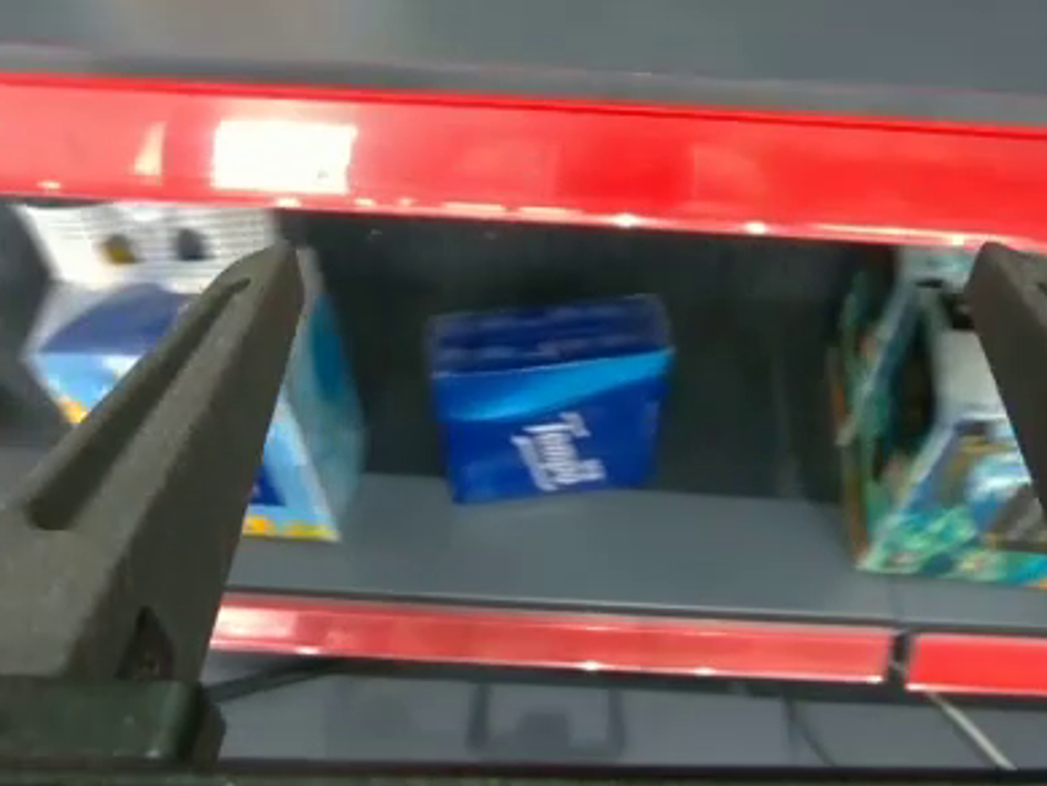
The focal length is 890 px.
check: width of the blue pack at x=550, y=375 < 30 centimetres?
Yes.
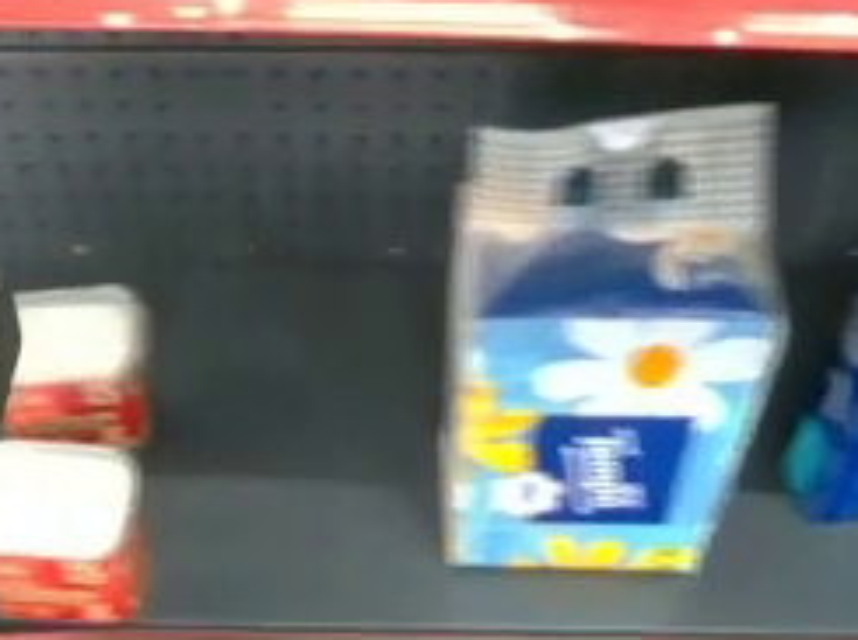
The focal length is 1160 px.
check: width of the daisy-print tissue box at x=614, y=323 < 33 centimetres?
Yes.
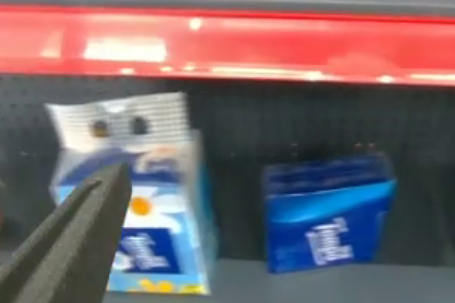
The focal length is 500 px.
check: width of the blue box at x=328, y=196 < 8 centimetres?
No.
